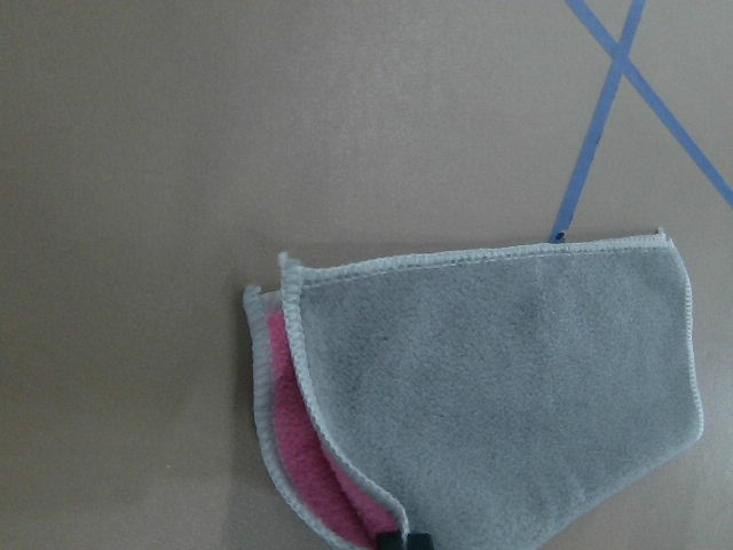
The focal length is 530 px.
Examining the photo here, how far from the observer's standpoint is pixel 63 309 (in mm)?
149

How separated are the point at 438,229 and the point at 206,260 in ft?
0.30

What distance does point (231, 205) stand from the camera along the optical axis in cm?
17.2

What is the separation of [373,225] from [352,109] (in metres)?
0.04

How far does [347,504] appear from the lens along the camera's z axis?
173 mm

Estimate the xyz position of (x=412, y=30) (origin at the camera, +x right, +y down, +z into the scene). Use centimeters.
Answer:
(1.8, -9.6, 20.7)

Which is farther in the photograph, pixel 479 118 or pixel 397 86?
pixel 479 118

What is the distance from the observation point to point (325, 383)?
7.01 inches

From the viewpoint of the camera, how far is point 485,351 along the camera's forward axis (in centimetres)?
21.1

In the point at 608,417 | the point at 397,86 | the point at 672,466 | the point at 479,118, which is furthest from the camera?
the point at 672,466

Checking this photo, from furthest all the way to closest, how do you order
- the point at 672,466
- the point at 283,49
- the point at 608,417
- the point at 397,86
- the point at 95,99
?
the point at 672,466 → the point at 608,417 → the point at 397,86 → the point at 283,49 → the point at 95,99

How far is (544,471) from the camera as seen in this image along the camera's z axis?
225 millimetres

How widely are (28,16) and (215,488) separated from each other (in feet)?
0.48

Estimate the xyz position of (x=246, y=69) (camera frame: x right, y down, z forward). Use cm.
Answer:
(-3.9, -6.8, 17.4)

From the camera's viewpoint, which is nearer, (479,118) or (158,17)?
(158,17)

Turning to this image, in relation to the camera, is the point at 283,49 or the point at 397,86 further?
the point at 397,86

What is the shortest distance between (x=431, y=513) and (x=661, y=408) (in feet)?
0.52

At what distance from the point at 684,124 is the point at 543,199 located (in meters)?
0.14

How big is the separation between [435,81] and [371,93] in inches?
1.25

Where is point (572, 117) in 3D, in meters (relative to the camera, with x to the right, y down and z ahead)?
(0.100, -0.078, 0.258)

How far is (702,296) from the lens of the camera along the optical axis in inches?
12.81

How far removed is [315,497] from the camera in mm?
171

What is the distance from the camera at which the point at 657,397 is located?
10.86 inches
